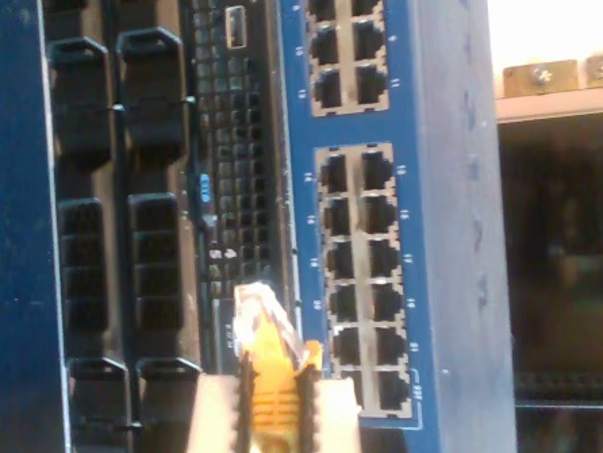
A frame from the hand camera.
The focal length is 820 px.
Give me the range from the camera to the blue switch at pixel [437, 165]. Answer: ~280 mm.
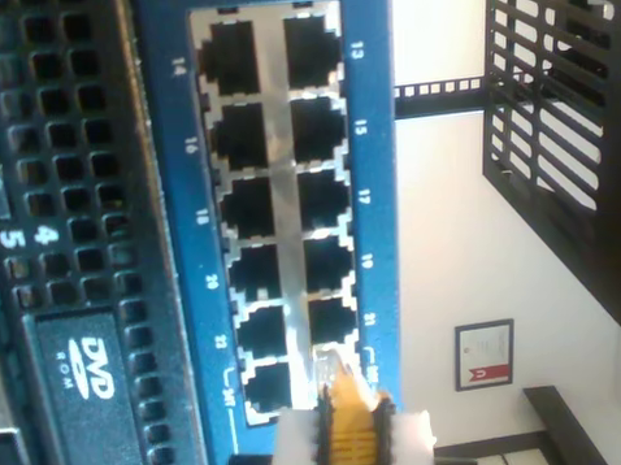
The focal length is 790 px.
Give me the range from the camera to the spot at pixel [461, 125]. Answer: ~3840 mm.
